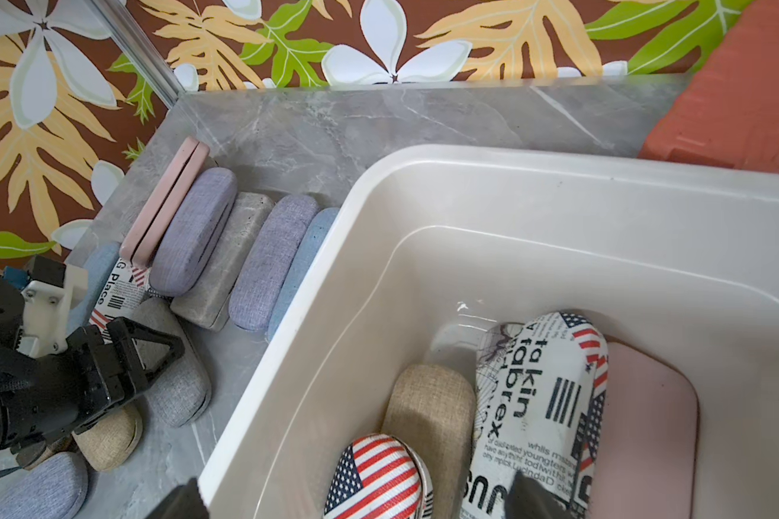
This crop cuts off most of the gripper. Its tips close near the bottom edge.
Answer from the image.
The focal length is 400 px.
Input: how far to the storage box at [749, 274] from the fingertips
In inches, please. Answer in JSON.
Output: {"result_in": 8.2}
